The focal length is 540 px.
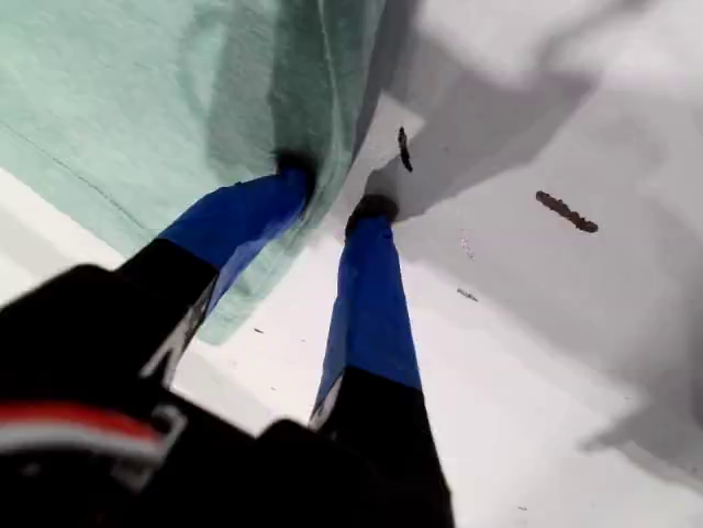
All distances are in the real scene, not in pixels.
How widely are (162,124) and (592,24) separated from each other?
0.391 feet

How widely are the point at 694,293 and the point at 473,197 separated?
0.179ft

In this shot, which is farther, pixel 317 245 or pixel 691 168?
pixel 317 245

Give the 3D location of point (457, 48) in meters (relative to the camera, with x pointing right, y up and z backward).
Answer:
(0.023, 0.046, -0.116)

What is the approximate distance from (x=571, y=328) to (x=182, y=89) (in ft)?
0.410

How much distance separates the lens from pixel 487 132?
12.4 cm

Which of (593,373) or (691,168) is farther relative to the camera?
(593,373)

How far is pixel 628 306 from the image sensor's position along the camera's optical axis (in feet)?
0.442

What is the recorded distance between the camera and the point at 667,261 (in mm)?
123

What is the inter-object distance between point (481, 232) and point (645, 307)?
0.043 meters

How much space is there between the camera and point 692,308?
128mm

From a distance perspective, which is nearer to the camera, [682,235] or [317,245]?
[682,235]

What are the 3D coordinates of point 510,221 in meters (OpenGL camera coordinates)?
(0.041, 0.011, -0.135)

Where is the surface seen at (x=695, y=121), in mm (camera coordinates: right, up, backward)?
(67, 27, -105)

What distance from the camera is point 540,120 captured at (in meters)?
0.118

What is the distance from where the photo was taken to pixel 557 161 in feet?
0.397

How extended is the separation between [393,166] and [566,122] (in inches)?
1.69

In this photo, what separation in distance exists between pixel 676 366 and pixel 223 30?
5.56 inches

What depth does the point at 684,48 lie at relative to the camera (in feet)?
0.325

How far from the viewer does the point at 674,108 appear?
0.345 ft

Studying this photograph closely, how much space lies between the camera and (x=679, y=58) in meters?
0.100
